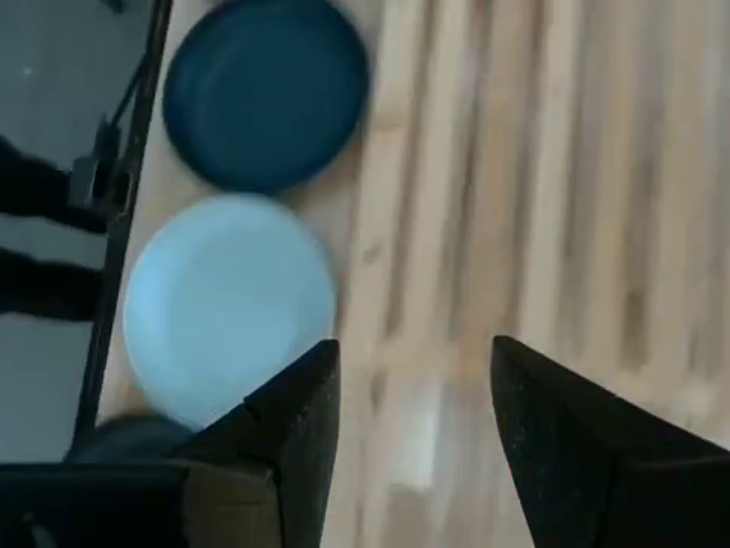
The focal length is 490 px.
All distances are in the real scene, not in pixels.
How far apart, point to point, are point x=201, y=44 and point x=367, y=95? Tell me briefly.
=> About 6.9 in, straight-line.
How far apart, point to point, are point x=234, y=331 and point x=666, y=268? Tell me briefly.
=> About 13.1 in, straight-line.
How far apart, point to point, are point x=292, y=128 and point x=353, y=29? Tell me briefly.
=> About 3.9 in, straight-line.
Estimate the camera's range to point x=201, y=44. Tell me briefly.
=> Estimated at 18.3 in.
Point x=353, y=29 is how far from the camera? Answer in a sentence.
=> The depth is 16.7 in.
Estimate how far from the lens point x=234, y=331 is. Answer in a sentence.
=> The depth is 17.1 in.
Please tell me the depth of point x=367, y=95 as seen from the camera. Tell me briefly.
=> Close to 16.4 in.
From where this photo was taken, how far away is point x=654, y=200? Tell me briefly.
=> Close to 8.7 in.
